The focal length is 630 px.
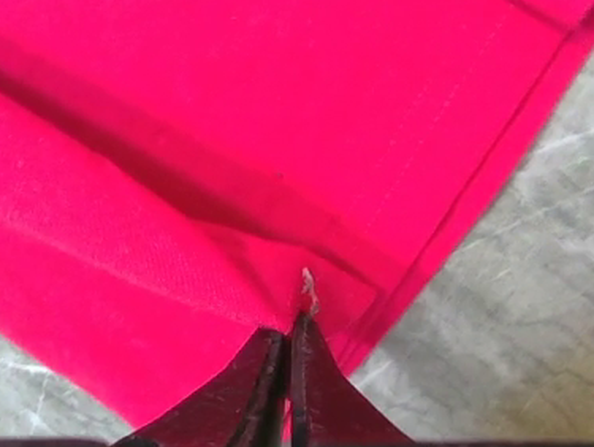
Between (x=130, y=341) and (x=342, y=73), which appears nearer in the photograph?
(x=342, y=73)

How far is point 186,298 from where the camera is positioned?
171mm

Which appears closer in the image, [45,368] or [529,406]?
[529,406]

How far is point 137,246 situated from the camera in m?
0.17

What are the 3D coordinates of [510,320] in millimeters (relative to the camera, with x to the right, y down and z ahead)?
(56, 26, 161)

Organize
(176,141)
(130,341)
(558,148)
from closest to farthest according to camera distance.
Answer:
(558,148) < (176,141) < (130,341)

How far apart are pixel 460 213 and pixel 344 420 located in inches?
3.37

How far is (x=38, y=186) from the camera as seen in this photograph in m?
0.17

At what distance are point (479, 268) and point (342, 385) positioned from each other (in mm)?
74

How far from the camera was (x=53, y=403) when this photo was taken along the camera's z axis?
0.21m

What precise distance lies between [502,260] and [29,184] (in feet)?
0.42

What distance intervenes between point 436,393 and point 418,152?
0.07 meters

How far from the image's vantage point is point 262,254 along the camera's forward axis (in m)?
0.17

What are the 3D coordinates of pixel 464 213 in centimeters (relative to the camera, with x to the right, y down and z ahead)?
(4.2, -0.3, 15.6)

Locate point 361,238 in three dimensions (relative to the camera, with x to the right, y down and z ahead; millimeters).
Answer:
(17, 4, 164)

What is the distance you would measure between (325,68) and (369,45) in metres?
0.01

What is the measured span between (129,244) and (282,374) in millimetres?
76

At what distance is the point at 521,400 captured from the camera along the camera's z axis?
6.55 inches

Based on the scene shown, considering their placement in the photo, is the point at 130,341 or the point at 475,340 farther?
the point at 130,341

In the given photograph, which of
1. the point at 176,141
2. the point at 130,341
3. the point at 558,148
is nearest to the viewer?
the point at 558,148

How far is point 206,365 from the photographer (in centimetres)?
18.7

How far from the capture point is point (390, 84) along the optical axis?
15.2 centimetres

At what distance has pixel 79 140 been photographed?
175 millimetres
